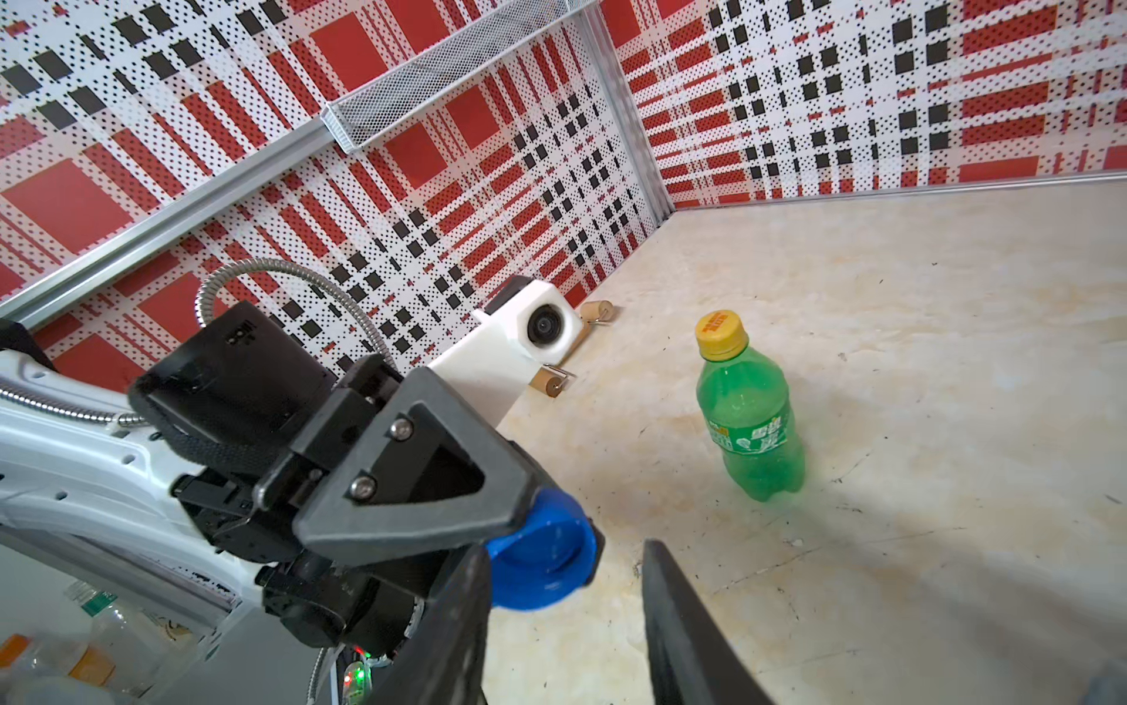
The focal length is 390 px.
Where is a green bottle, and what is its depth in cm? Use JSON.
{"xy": [741, 385], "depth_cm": 26.8}
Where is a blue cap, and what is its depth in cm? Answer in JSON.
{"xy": [546, 556], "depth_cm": 11.4}
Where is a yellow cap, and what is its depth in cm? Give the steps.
Location: (722, 336)
Edge pixels: (713, 312), (728, 358)
Apparent span = sqrt((728 - 713)^2 + (358 - 312)^2) = 48 px
Real span ≈ 3.1 cm
Distance from the camera = focal length * real span / apparent span = 390 * 3.1 / 48 = 25.2 cm
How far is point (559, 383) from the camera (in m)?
0.574
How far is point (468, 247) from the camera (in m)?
0.685
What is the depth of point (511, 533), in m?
0.101
